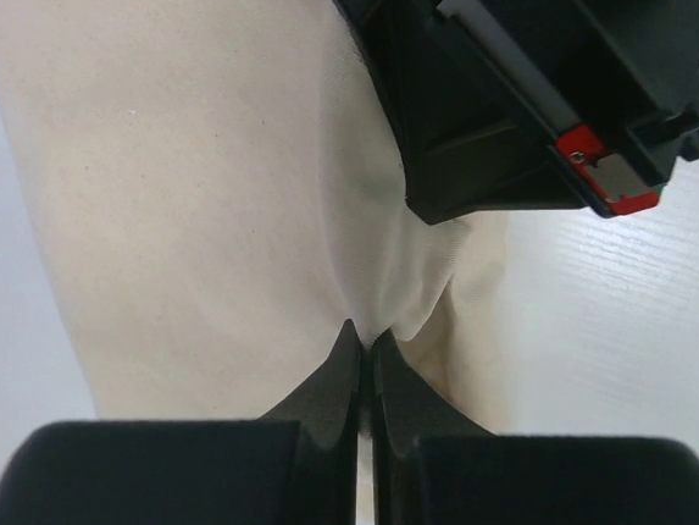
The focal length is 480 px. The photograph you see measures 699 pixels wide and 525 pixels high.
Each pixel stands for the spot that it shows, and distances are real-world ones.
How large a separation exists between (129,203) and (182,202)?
32mm

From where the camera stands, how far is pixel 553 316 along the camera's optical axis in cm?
22.4

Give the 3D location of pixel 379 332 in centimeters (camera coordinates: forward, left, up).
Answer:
(13.7, -0.9, -2.0)

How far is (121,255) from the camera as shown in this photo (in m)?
0.276

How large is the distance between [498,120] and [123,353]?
28.3 cm

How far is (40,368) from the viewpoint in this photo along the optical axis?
0.348 meters

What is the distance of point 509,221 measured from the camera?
212mm

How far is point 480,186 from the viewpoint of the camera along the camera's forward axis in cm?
13.7

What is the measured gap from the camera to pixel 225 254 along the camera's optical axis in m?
0.257

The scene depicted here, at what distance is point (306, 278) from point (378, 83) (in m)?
0.144

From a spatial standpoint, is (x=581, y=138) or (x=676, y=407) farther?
(x=676, y=407)

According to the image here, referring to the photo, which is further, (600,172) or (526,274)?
(526,274)

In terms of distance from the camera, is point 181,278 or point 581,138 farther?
point 181,278

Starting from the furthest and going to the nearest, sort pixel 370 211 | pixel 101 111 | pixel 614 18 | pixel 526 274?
1. pixel 101 111
2. pixel 526 274
3. pixel 370 211
4. pixel 614 18

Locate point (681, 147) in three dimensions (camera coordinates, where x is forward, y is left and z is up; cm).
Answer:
(7.4, -5.3, 1.9)

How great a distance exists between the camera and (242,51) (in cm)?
21.3

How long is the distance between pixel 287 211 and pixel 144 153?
0.081m

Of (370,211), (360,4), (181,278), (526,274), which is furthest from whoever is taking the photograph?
(181,278)

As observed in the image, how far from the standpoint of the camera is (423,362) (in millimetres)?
241

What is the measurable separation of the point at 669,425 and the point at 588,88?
233 mm

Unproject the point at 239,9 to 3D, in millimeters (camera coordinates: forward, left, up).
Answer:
(207, 47, 109)

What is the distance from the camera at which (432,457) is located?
0.032m

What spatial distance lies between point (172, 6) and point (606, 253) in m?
0.222
